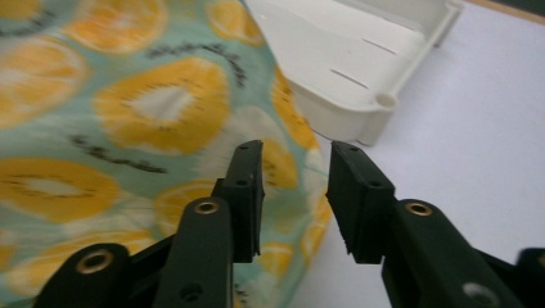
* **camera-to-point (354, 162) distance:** 9 cm
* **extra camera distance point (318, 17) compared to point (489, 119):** 7 cm
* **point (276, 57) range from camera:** 25 cm
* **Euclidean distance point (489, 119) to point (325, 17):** 18 cm
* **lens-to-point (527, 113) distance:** 23 cm
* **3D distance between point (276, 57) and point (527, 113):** 21 cm
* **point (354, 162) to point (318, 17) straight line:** 25 cm
